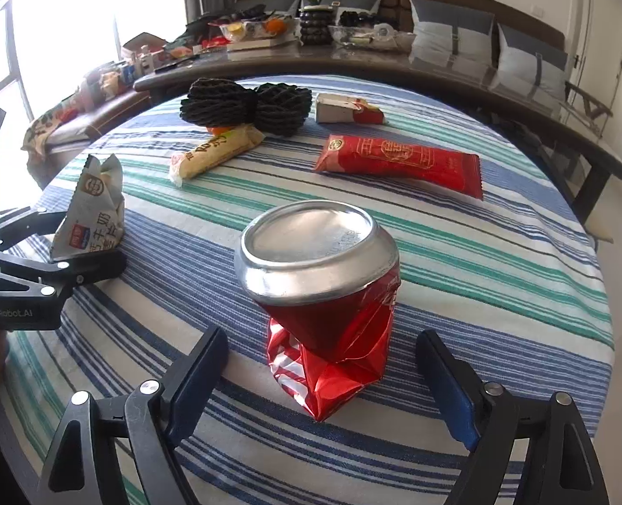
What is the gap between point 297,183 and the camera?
196 millimetres

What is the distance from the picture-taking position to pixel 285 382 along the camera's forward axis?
8.8cm

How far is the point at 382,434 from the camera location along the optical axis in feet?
0.291

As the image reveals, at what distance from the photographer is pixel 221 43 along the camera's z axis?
1.299 metres

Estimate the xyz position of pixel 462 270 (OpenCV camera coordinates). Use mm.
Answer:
(88, 10, 142)

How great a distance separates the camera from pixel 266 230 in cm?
9.8

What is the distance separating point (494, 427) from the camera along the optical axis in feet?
0.161

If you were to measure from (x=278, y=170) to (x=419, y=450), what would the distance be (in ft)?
0.675

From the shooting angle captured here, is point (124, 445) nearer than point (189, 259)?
Yes

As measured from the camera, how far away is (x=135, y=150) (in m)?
0.266

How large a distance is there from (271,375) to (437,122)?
1.105 ft

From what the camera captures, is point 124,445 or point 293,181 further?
point 293,181

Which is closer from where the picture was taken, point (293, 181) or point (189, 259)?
point (189, 259)

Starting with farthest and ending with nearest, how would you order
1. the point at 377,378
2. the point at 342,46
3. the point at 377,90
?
the point at 342,46, the point at 377,90, the point at 377,378

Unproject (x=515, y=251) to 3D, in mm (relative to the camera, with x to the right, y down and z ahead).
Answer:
(141, -2, 150)

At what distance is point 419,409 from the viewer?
0.094m

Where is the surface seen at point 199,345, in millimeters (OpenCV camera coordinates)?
(-42, 35, 93)

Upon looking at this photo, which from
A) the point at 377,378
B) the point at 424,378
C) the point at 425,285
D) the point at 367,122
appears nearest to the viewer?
the point at 377,378

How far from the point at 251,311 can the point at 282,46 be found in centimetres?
77.1

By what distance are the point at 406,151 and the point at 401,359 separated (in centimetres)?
13.7

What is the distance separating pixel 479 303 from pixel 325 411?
10.6 cm

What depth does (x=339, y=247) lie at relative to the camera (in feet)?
0.280

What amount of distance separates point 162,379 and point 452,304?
13.5 centimetres
